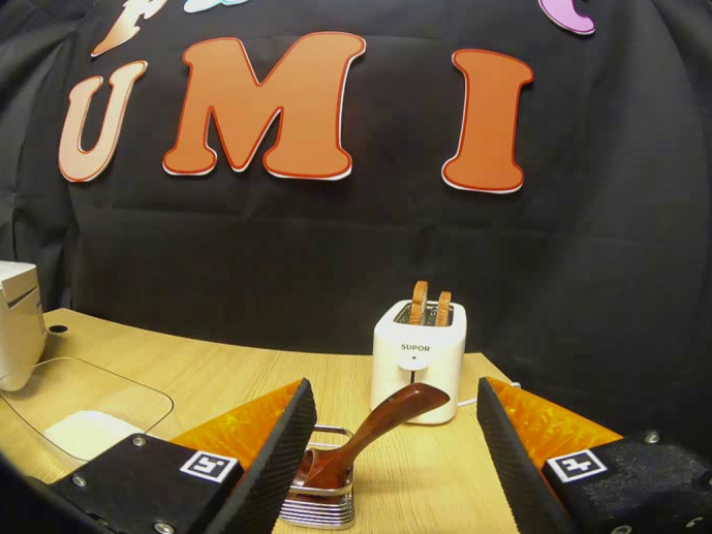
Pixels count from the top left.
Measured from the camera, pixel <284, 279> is 61 cm away.
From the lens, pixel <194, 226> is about 57 cm away.
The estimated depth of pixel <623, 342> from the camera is 47 cm.
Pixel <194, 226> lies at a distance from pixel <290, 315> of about 27 cm.
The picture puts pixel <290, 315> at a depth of 63 cm.
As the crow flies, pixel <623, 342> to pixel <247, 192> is 78 cm.
